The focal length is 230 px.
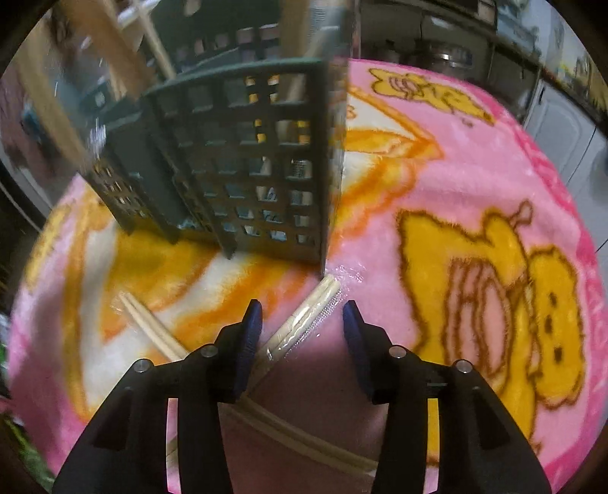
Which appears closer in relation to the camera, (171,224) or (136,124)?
(136,124)

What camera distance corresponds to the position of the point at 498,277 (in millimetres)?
115

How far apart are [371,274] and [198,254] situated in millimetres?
110

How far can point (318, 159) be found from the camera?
0.221ft

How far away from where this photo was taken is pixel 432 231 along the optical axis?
0.14 metres

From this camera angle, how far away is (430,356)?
100 millimetres

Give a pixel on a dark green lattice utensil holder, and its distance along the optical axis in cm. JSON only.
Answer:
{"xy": [243, 163], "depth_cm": 7.8}

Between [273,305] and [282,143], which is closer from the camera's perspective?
[282,143]

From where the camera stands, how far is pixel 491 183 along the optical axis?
138 millimetres

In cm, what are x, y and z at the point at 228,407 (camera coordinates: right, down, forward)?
(-3.7, 8.0, 9.4)

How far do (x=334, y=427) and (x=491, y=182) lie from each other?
0.20 meters

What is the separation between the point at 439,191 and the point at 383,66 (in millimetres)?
391

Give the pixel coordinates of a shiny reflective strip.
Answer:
(336, 152)

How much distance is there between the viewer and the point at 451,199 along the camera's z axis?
5.75 inches

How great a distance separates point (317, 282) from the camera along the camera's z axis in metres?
0.13

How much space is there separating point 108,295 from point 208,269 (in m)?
0.10

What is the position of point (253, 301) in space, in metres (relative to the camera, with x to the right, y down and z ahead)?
(-0.025, 0.026, 0.115)

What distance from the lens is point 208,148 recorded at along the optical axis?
7.3 centimetres

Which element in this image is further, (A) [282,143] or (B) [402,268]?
(B) [402,268]
